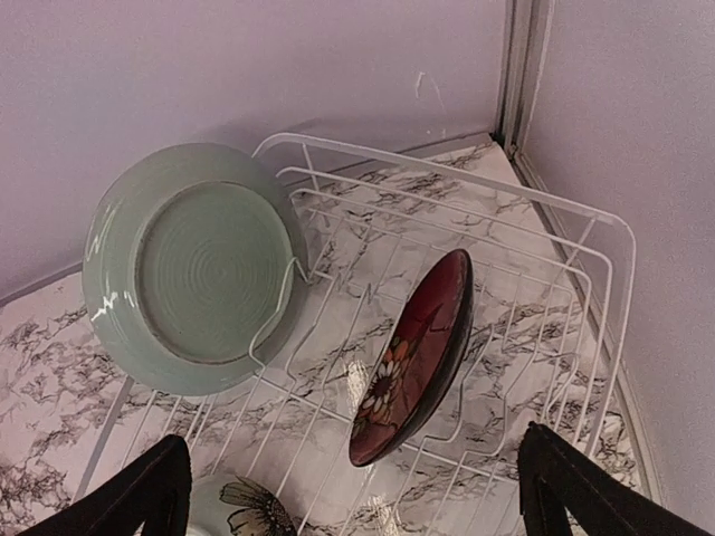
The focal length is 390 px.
Operator: What's the additional depth of the spot at x=124, y=426 compared with the spot at x=604, y=55 (cm)?
Robot: About 11.2 cm.
Operator: How far away does the spot at x=160, y=210 sit from the point where this was shot (cm)?
Robot: About 23.1 cm.
Operator: What's the as-the-crow-flies distance from the spot at x=38, y=241 to the spot at x=160, y=210 (cm)?
Robot: About 36.5 cm.
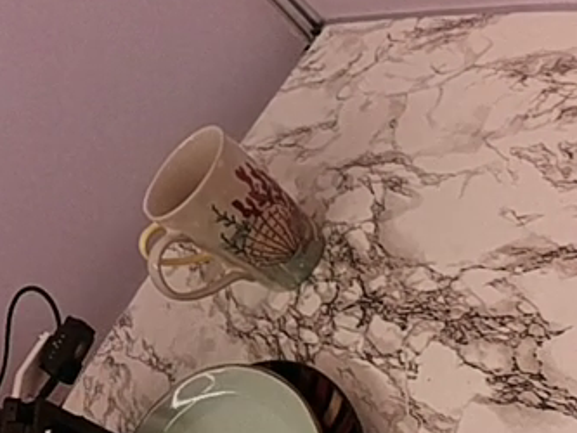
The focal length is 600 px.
Operator: What's the additional depth of the spot at x=357, y=191 compared with the spot at x=427, y=407 (cm)?
Robot: About 17.5 cm.
Operator: How far away does the spot at x=395, y=170 sit from the point where this was shot (cm)?
Robot: About 52.1 cm.
Operator: What's the as-the-crow-flies distance from the spot at x=395, y=170 to the spot at x=572, y=21 (cm)?
Robot: About 21.0 cm.
